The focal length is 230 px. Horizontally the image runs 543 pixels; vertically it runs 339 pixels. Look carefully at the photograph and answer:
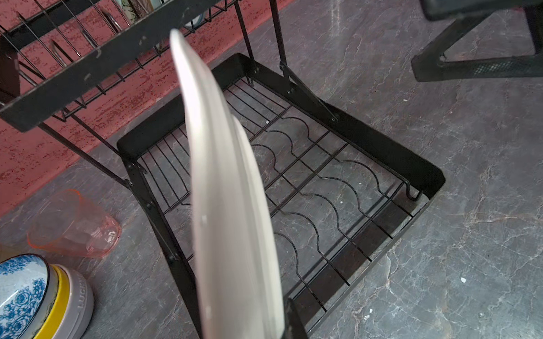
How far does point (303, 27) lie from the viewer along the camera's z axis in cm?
58.5

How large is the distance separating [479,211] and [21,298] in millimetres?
585

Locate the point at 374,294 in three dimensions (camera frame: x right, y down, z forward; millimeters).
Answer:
(116, 132, 260)

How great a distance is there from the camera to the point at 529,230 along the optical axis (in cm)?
26.0

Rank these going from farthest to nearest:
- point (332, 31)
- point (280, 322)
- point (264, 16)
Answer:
point (264, 16)
point (332, 31)
point (280, 322)

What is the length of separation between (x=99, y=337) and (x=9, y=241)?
1.081 ft

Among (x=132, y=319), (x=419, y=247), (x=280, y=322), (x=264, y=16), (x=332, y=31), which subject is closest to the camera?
(x=280, y=322)

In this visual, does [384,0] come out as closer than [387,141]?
No

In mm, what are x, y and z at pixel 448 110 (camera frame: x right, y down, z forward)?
(266, -82, 363)

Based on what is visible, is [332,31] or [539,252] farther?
[332,31]

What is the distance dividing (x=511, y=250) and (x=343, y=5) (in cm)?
57.5

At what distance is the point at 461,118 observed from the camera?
0.352 m

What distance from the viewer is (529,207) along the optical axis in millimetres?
272

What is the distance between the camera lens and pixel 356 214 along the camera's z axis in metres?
0.311

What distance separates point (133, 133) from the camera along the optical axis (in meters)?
0.413

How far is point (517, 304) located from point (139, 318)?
0.431 metres

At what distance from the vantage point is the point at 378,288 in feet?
0.858

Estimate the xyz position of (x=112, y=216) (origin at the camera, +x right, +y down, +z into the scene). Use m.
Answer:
(-0.289, 0.081, 0.411)

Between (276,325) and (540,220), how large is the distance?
354 mm

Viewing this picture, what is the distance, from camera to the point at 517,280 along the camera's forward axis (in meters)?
0.239

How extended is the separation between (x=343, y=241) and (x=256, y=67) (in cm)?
32.1

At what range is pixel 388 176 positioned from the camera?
0.330m
